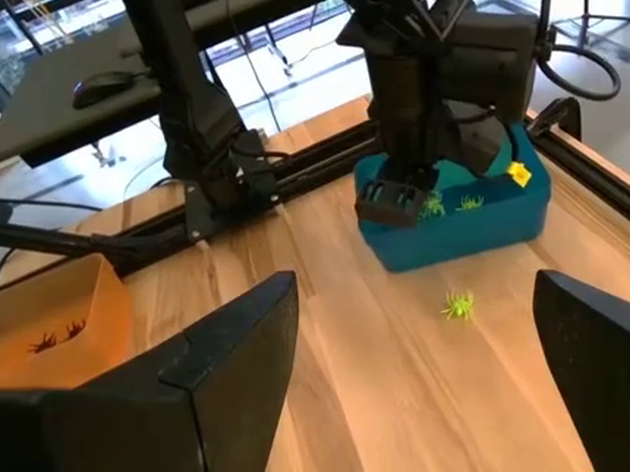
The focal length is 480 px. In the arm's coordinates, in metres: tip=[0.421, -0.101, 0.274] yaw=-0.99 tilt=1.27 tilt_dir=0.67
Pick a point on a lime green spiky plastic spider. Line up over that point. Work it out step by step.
Lime green spiky plastic spider: pixel (459, 310)
Spot straight below the gripper: below the picture
Gap right in the picture ≈ -0.011 m
Gap up in the picture ≈ 0.208 m
Picture right, in the arm's axes = (cos(yaw), sin(yaw)) = (cos(-0.99), sin(-0.99)) = (0.549, -0.836)
Picture up, in the arm's axes = (-sin(yaw), cos(yaw)) = (0.836, 0.549)
Move = gap right * picture right + gap up * picture up = -0.011 * (0.549, -0.836) + 0.208 * (0.836, 0.549) = (0.168, 0.123) m
Goal = tip + move = (0.421, -0.101) + (0.168, 0.123) = (0.589, 0.022) m
Length of the move = sqrt(0.168^2 + 0.123^2) = 0.208 m
Already lined up (within 0.02 m)? 0.208 >= 0.02, so no
